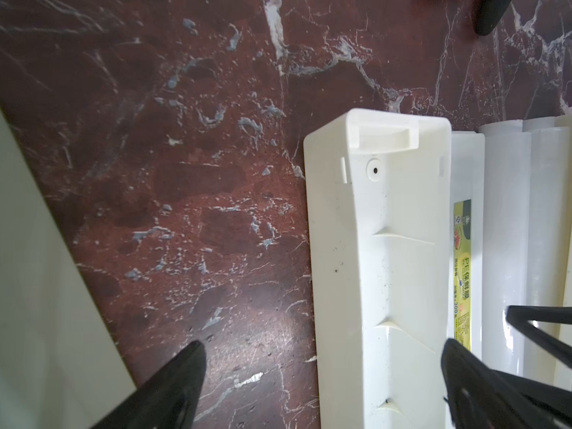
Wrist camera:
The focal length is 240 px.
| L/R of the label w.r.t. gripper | right |
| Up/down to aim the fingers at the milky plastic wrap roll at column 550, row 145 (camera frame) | up |
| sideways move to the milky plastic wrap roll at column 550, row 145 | 26.5 centimetres to the right |
